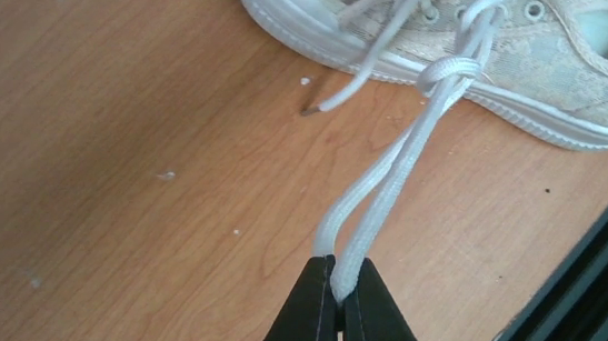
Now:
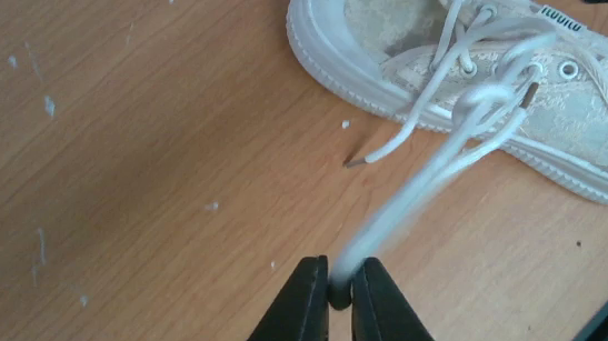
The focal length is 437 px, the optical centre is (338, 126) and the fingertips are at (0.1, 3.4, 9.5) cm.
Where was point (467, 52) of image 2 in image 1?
out of view
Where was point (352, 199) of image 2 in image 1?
[316, 159]
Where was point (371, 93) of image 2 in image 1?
[328, 45]
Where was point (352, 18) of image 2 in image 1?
out of view
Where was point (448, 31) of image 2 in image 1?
out of view
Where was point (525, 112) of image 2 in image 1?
[490, 58]
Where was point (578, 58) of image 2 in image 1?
out of view
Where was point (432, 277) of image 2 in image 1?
[403, 233]
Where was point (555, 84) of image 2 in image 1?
[520, 27]
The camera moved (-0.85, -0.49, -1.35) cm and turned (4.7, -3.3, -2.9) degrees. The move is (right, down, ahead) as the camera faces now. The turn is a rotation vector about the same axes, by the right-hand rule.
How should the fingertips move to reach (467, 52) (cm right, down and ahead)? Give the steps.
In image 1: out of view, so can't triangulate
Depth by eye ≈ 22.3 cm
Right of the camera = (x - centre x) × depth / focal length = (467 - 338) × 22.3 / 437 = 6.6 cm
Down from the camera = (y - centre y) × depth / focal length = (52 - 126) × 22.3 / 437 = -3.8 cm
From the fingertips = (right, down, depth) - fingertips = (6.6, -3.8, 22.3) - (0.1, 3.4, 9.5) = (6.5, -7.2, 12.8) cm
Between the fingers? no
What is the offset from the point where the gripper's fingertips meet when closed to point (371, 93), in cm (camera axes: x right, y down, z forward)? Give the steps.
In image 1: (328, 45)
Lens distortion: small
Corrected for the turn = (328, 45) rotated by (-4.7, 3.3, 2.9) degrees = (356, 82)
Disparity in x = 356 - 371 = -15 px
Pixels from centre = 356 - 338 = 18 px
Depth = (focal length × move right - pixels from centre × move ahead) / disparity = (437 × (-0.85) - 18 × (-1.35)) / (-15) = (-371.45 - (-24.3)) / (-15) = -347.15 / (-15) = 23.1 cm
Right of the camera = (x - centre x) × depth / focal length = (371 - 338) × 23.1 / 437 = 1.7 cm
Down from the camera = (y - centre y) × depth / focal length = (93 - 126) × 23.1 / 437 = -1.7 cm
From the fingertips = (right, down, depth) - fingertips = (1.7, -1.7, 23.1) - (0.1, 3.4, 9.5) = (1.6, -5.1, 13.6) cm
Between the fingers? no
